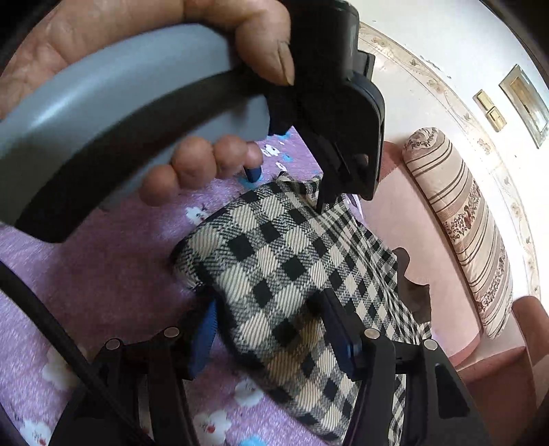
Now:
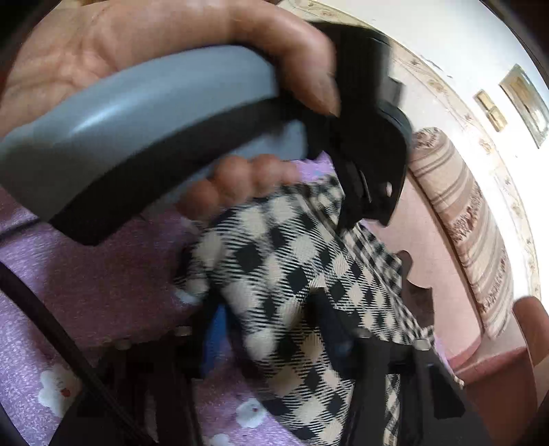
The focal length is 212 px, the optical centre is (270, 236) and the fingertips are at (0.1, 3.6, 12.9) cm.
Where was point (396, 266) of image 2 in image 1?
[392, 262]
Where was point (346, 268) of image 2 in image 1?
[341, 259]
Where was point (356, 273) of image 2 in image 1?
[350, 265]
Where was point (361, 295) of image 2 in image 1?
[355, 286]
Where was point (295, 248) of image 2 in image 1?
[288, 240]
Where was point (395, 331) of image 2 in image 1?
[388, 324]
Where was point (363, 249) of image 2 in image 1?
[359, 243]
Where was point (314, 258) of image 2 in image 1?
[309, 247]
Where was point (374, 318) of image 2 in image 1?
[366, 309]
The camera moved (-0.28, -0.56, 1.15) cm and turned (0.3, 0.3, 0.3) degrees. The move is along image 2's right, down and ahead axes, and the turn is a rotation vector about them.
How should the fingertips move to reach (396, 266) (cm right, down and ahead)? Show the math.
In image 1: (392, 262)
Lens distortion: too large to triangulate
Depth ≈ 29.8 cm
Right of the camera ≈ 20.5 cm
Down from the camera ≈ 4.9 cm
Offset = (right, down, depth) − fingertips = (20.5, 4.9, 29.8) − (0.1, 3.6, 12.9) = (20.4, 1.3, 16.9) cm
If I closed now, would that point be between the fingertips? no
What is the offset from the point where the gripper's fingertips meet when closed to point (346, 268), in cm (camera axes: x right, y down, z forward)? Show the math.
In image 1: (341, 259)
Lens distortion: small
Corrected for the turn = (341, 259) rotated by (-0.3, -0.3, -0.3) degrees = (340, 260)
Disparity in y = 260 − 268 = -8 px, too small to triangulate
Depth ≈ 14.0 cm
Right of the camera ≈ 5.3 cm
Down from the camera ≈ 2.2 cm
Offset = (right, down, depth) − fingertips = (5.3, 2.2, 14.0) − (0.1, 3.6, 12.9) = (5.2, -1.4, 1.1) cm
If I closed now, would that point be between the fingertips? no
